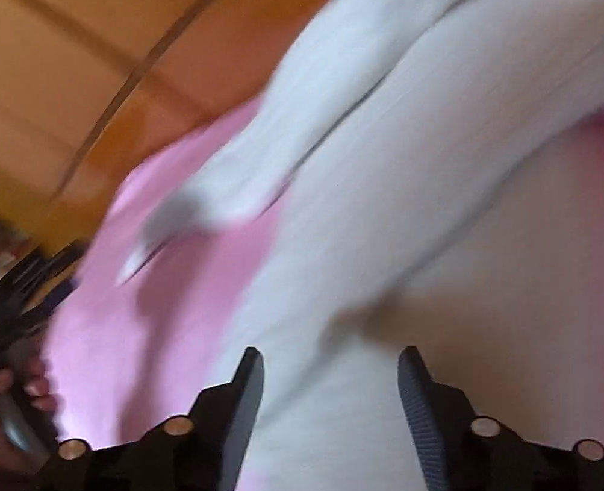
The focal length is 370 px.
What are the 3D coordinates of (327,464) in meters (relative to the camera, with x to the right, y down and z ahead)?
(0.012, 0.113, 0.170)

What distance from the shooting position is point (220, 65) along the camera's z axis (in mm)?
527

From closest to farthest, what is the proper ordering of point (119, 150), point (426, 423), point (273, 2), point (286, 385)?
point (426, 423) → point (286, 385) → point (273, 2) → point (119, 150)

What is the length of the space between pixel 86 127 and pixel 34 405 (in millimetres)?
595

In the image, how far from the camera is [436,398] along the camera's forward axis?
9.3 centimetres

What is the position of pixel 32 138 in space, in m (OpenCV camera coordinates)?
(-0.637, -0.258, 0.681)

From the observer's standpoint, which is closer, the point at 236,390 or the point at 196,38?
the point at 236,390

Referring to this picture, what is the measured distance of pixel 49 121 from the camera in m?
0.64

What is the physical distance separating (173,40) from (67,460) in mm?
581

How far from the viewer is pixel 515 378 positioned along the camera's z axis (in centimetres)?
13.5

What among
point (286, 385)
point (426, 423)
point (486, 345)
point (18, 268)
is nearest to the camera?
point (426, 423)

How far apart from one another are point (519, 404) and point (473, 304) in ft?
0.18

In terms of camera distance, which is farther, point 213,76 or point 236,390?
point 213,76

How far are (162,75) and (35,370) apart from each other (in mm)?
486

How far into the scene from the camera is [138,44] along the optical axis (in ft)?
1.63

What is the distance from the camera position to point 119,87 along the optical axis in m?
0.57

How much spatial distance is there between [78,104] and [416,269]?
2.354ft

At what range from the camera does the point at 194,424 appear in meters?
0.09

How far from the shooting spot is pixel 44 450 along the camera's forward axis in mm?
238

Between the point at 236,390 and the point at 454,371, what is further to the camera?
the point at 454,371

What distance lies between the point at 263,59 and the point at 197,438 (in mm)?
542

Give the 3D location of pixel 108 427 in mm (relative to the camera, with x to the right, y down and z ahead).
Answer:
(-217, 195, 334)

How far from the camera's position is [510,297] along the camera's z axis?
6.01 inches
